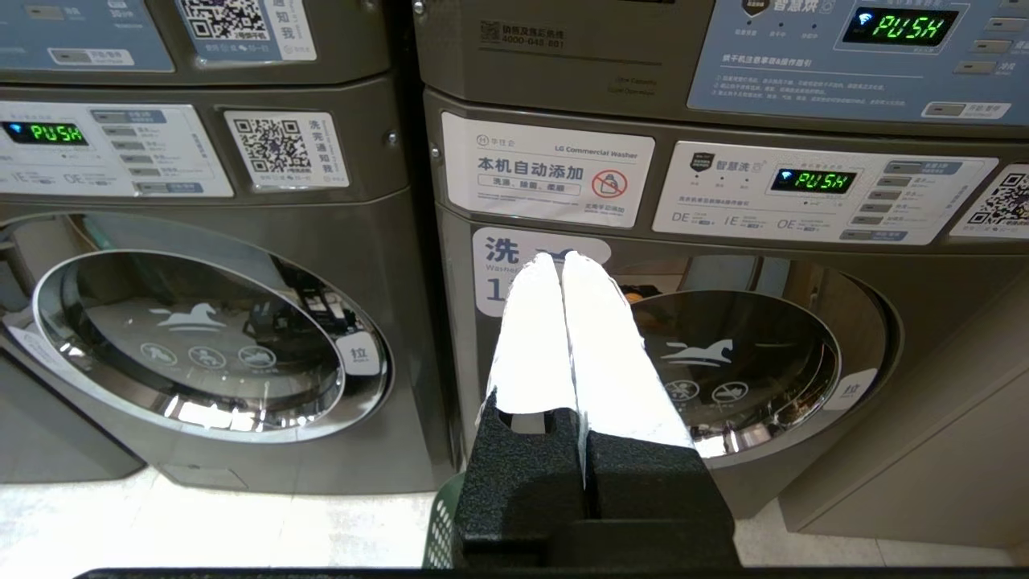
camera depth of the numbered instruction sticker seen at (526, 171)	0.497 m
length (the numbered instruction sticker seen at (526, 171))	0.188 m
